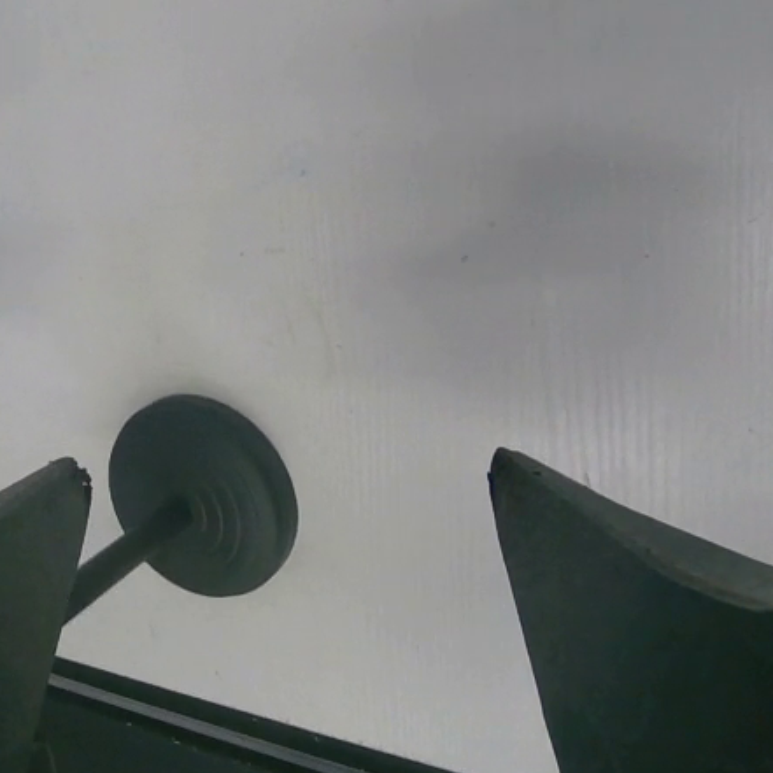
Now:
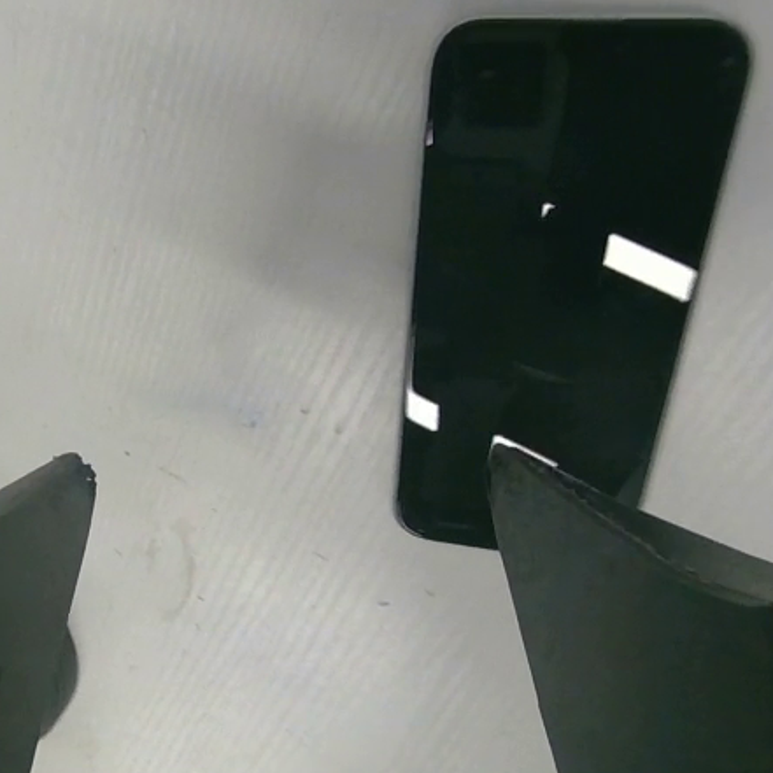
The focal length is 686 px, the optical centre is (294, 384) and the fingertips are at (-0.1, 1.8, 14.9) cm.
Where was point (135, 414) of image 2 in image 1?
[233, 220]
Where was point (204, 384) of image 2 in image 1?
[262, 164]
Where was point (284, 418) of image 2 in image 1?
[320, 151]
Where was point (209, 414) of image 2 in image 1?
[275, 184]
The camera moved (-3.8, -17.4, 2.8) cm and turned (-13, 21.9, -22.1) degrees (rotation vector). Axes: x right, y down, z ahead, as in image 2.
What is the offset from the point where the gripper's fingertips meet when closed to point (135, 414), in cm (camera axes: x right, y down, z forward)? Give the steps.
Same point in image 1: (233, 220)
Lens distortion: small
Without the rotation = (233, 220) rotated by (13, -21.9, 22.1) degrees = (50, -52)
Disparity in y = -52 − 414 = -466 px
Pixels from centre = -52 − 384 = -436 px
Depth = (focal length × move down − pixels from centre × move ahead) / disparity = (686 × (-17.4) − (-436) × 2.8) / (-466) = (-11936.4 − (-1220.8)) / (-466) = -10715.6 / (-466) = 23.0 cm
Right of the camera = (x − centre x) × depth / focal length = (135 − 294) × 23.0 / 686 = -5.3 cm
Down from the camera = (y − centre y) × depth / focal length = (414 − 384) × 23.0 / 686 = 1.0 cm
From the fingertips = (right, down, depth) − fingertips = (-5.3, 1.0, 23.0) − (-0.1, 1.8, 14.9) = (-5.2, -0.8, 8.1) cm
Between the fingers? no
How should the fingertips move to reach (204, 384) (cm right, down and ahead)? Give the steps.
Same point in image 1: (262, 164)
Lens distortion: small
Without the rotation = (262, 164) rotated by (13, -21.9, 22.1) degrees = (108, -98)
Disparity in y = -98 − 384 = -482 px
Pixels from centre = -98 − 384 = -482 px
Depth = (focal length × move down − pixels from centre × move ahead) / disparity = (686 × (-17.4) − (-482) × 2.8) / (-482) = (-11936.4 − (-1349.6)) / (-482) = -10586.8 / (-482) = 22.0 cm
Right of the camera = (x − centre x) × depth / focal length = (204 − 294) × 22.0 / 686 = -2.9 cm
Down from the camera = (y − centre y) × depth / focal length = (384 − 384) × 22.0 / 686 = 0.0 cm
From the fingertips = (right, down, depth) − fingertips = (-2.9, 0.0, 22.0) − (-0.1, 1.8, 14.9) = (-2.8, -1.8, 7.1) cm
Between the fingers? no
